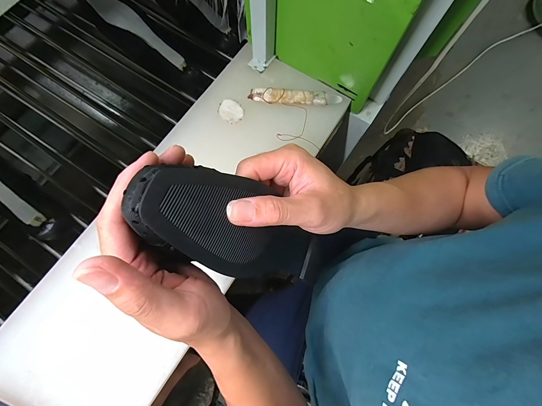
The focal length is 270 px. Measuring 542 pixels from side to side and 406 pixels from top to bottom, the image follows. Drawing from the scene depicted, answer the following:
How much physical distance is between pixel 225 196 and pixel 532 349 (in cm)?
22.1

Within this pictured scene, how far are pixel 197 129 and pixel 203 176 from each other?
31.7 cm

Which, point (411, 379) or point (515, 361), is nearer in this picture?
point (515, 361)

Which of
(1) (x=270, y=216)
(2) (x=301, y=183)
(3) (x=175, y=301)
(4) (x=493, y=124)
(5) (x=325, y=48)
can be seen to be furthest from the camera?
(4) (x=493, y=124)

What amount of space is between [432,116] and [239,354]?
145.8 centimetres

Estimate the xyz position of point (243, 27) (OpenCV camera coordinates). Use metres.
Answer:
(-0.053, -0.331, 0.503)

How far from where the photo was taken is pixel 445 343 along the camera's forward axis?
206 millimetres

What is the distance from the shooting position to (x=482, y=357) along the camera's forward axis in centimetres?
18.2

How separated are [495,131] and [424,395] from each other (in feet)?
5.057

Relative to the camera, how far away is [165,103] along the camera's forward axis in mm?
830

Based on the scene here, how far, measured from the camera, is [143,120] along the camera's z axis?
778 millimetres

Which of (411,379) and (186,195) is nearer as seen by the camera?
(186,195)

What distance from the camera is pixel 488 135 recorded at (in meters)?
1.288

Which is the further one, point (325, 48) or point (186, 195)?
point (325, 48)

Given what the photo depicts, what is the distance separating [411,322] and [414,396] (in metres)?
0.056

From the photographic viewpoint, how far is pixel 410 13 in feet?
1.061

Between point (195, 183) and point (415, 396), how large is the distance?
9.12 inches

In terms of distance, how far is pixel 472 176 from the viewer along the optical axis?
358 mm

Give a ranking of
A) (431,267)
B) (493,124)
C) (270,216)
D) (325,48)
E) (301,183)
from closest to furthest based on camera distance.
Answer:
1. (270,216)
2. (301,183)
3. (431,267)
4. (325,48)
5. (493,124)

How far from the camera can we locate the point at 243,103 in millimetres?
485

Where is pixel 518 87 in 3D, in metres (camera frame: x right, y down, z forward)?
(1.256, -0.587, 1.353)

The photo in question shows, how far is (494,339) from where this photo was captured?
0.183 meters

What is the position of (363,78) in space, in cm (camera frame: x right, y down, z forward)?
(15.6, -21.0, 44.9)
